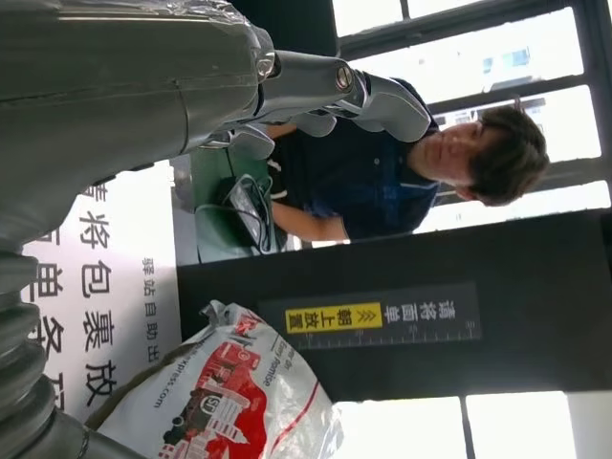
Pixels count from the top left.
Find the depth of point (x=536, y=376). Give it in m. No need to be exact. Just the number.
0.32
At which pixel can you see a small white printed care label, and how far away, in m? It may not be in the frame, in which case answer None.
None
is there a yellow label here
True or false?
true
